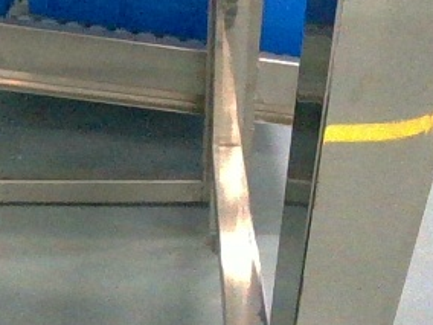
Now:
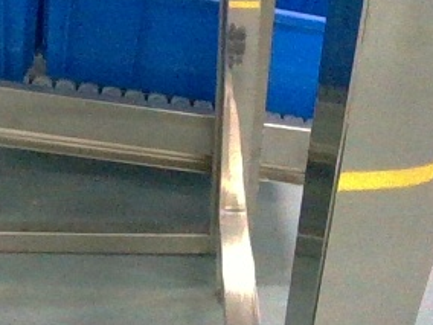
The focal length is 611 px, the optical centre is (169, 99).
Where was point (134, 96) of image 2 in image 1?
[122, 34]
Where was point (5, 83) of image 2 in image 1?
out of view
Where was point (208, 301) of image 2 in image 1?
[201, 250]
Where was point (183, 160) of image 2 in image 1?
[174, 102]
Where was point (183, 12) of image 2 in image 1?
out of view
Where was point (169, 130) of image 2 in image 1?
[160, 68]
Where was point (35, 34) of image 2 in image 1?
out of view
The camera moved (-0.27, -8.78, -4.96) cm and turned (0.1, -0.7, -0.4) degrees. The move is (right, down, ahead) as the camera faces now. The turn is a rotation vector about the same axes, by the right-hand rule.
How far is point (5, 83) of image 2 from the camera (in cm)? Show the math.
Match in image 1: out of view, so can't triangulate
Depth ≈ 88.1 cm
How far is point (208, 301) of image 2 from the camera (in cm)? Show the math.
Match in image 1: (201, 250)
Lens distortion: small
Without the rotation = (201, 250) rotated by (-0.1, 0.7, 0.4) degrees = (207, 251)
Parallax in y = 251 - 301 = -50 px
Pixels from centre = 251 - 99 = 152 px
Depth = (focal length * move down - pixels from centre * move ahead) / parallax = (611 * (-8.78) - 152 * (-4.96)) / (-50) = (-5364.58 - (-753.92)) / (-50) = -4610.66 / (-50) = 92.2 cm
